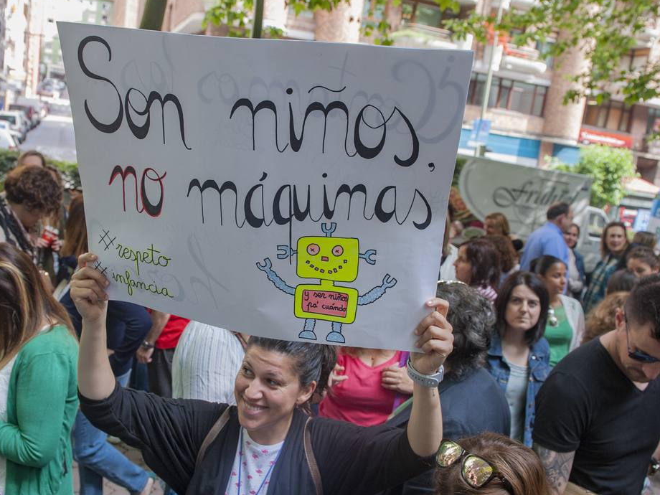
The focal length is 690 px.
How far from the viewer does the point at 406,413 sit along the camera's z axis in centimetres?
241

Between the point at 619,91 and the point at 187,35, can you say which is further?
the point at 619,91

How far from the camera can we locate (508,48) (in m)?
33.6

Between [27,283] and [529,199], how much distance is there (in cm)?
808

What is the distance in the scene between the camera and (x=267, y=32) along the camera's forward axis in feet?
35.3

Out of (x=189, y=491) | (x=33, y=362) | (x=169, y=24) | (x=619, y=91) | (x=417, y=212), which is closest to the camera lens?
(x=417, y=212)

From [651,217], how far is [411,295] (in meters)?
11.9

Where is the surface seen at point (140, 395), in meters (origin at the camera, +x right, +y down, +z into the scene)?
(-0.58, 0.45, 2.06)

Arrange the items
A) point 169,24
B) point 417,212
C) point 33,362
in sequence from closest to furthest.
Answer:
point 417,212 < point 33,362 < point 169,24

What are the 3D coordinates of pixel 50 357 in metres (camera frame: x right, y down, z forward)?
(-1.01, 0.40, 2.44)

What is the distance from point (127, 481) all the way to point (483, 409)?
96.3 inches

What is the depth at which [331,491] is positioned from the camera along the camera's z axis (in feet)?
6.45

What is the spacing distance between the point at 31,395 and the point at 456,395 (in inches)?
59.3

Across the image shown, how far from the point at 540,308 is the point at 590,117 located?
37779mm

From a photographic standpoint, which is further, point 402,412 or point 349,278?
point 402,412

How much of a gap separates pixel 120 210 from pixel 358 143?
2.32 ft

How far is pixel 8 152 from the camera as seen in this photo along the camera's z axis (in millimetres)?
11829

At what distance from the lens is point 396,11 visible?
101 ft

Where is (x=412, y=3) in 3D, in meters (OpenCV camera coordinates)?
(3.73, -11.03, 31.61)

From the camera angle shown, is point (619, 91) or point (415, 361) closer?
point (415, 361)

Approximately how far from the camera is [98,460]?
3795 mm

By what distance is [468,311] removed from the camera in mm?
2620

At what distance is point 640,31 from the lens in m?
10.3
